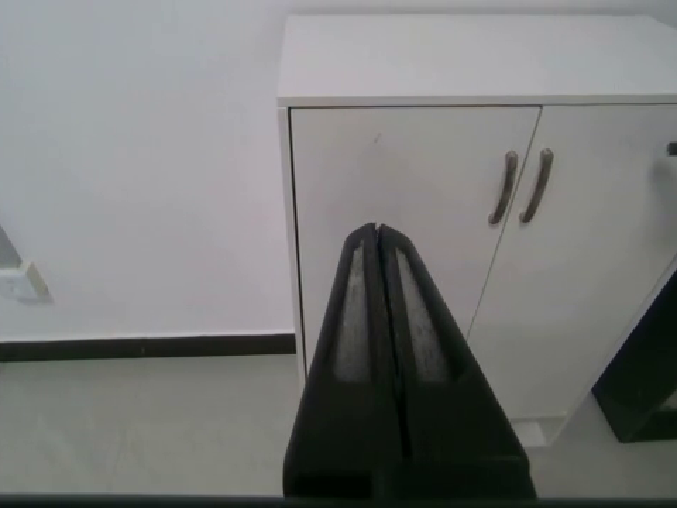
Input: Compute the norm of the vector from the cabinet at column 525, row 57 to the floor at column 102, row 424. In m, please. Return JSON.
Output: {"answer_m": 1.072}
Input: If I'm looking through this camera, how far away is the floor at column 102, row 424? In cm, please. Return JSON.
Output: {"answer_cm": 101.6}
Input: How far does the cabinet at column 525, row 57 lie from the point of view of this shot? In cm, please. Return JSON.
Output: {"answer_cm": 51.8}
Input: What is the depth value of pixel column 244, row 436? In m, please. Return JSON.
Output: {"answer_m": 1.002}
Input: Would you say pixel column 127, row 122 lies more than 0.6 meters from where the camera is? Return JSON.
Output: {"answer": true}
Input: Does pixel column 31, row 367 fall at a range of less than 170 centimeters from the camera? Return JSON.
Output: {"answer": true}
